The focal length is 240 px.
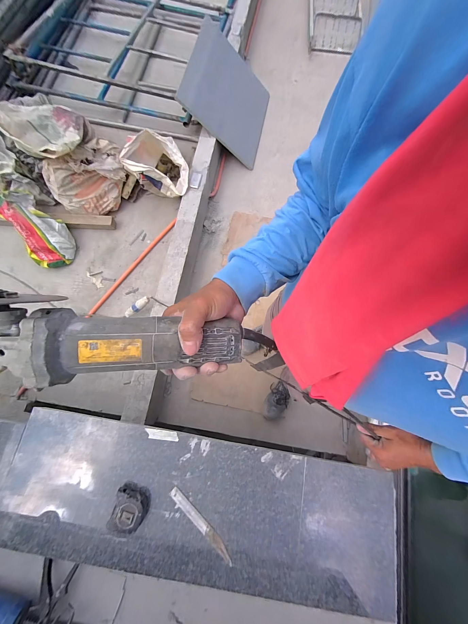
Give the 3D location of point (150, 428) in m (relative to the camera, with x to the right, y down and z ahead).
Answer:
(-0.239, 0.335, 0.693)

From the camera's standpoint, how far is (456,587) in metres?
0.79

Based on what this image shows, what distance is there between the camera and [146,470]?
26.36 inches

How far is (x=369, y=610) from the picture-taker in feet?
1.99

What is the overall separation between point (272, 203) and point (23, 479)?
1763 millimetres

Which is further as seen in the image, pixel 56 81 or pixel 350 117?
pixel 56 81

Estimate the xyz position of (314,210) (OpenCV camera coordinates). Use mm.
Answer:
(104, -131, 310)

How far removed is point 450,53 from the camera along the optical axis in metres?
0.12

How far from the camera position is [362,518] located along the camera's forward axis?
654mm

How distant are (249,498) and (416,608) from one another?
73.7 centimetres

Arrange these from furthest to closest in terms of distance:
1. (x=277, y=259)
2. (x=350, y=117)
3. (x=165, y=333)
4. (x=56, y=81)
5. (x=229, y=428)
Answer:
1. (x=56, y=81)
2. (x=229, y=428)
3. (x=277, y=259)
4. (x=165, y=333)
5. (x=350, y=117)

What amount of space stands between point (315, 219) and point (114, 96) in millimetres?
2449

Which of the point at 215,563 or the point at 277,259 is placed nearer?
the point at 277,259

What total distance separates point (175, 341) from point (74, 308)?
144.8 centimetres

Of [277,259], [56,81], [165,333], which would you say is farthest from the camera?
[56,81]

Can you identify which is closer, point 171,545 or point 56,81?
point 171,545

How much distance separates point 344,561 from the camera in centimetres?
62.9

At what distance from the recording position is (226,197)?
1624mm

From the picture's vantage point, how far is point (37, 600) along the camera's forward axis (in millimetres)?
585

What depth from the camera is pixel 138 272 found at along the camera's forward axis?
1493 millimetres

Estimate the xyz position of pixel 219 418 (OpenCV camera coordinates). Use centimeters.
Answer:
(-7.5, 56.7, 128.4)

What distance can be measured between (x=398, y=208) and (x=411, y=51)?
78mm

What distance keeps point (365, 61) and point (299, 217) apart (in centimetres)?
16.5
